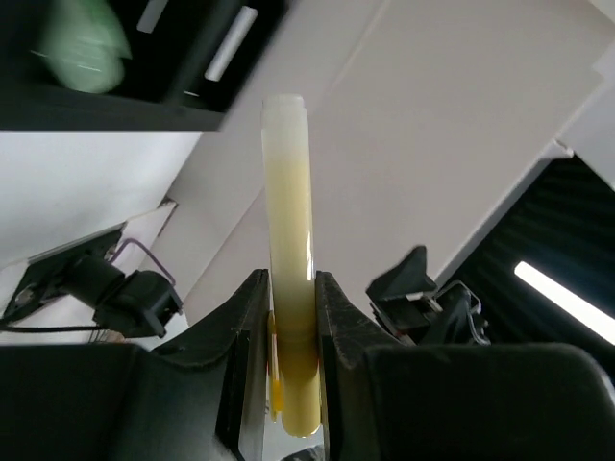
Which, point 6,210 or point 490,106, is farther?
point 490,106

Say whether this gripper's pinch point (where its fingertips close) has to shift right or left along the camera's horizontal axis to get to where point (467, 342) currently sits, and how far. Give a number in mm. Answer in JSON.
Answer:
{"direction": "right", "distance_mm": 162}

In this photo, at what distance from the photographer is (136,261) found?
2.643 ft

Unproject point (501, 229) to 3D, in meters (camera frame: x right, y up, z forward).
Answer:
(1.918, 0.069, 3.756)

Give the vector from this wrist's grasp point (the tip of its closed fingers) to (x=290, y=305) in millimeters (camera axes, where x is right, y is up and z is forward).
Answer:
(-1, -7, -24)

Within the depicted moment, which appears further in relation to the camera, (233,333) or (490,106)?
(490,106)

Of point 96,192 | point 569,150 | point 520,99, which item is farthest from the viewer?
point 569,150

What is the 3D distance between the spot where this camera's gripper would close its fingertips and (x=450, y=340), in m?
0.260

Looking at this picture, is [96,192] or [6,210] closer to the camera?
[6,210]

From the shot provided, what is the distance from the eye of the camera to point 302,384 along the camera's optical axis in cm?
13.1

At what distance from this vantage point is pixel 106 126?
133mm

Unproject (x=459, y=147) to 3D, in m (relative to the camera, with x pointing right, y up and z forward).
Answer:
(0.292, 0.173, 0.730)

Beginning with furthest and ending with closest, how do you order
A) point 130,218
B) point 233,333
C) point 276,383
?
point 130,218 → point 276,383 → point 233,333

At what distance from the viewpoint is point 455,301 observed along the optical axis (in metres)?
0.333

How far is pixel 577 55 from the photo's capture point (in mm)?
663

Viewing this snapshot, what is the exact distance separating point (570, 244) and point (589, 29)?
9.132ft

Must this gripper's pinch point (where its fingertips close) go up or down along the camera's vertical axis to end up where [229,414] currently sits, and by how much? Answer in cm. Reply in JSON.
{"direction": "down", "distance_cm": 2.1}

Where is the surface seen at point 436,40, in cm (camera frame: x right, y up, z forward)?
(23.7, 36.6, 69.8)

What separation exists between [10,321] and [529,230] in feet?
12.378

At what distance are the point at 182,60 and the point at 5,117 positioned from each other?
8.3 centimetres

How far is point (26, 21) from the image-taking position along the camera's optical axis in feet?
0.262

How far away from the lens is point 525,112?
698 millimetres

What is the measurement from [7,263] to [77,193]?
9.8 centimetres

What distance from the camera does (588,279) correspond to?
2.660 metres

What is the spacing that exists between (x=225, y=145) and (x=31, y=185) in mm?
459

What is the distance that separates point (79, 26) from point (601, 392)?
0.118 meters

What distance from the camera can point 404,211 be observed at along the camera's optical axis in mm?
774
